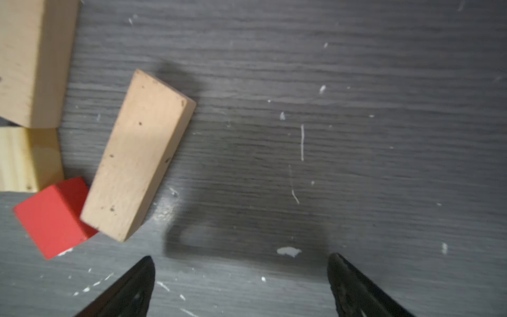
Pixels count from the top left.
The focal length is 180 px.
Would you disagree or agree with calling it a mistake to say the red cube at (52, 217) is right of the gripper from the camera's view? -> agree
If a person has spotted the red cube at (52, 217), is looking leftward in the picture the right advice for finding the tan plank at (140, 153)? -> no
